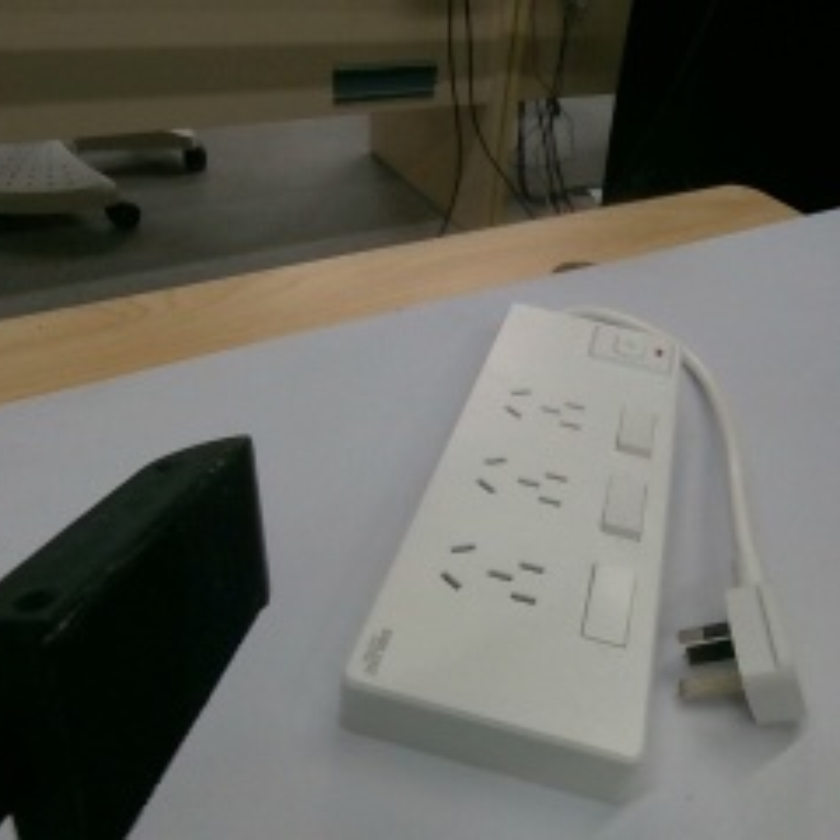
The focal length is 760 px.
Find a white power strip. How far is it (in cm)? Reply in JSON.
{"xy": [502, 656], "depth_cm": 22.0}
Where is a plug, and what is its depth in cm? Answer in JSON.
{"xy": [750, 642], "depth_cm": 22.7}
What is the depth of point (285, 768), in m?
0.211
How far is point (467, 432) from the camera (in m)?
0.291
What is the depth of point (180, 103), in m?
1.256
